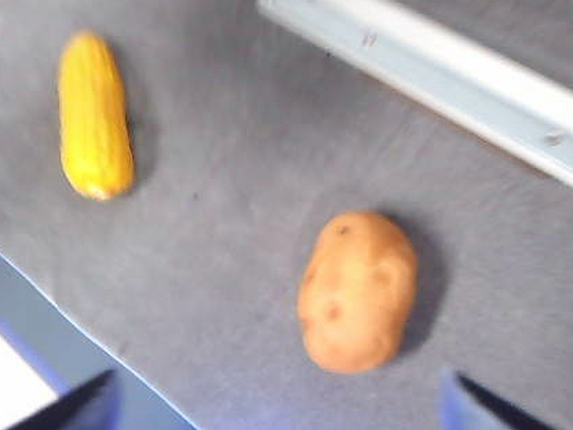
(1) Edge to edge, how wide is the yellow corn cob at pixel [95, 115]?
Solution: Just about 4.6 centimeters.
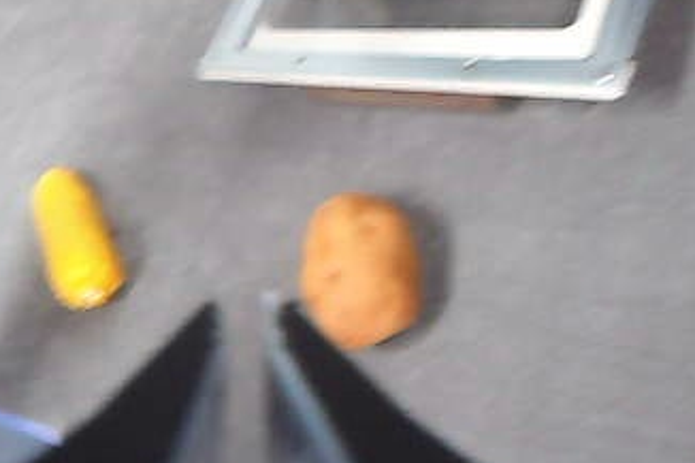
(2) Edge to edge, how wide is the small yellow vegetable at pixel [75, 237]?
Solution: Just about 5.0 centimeters.
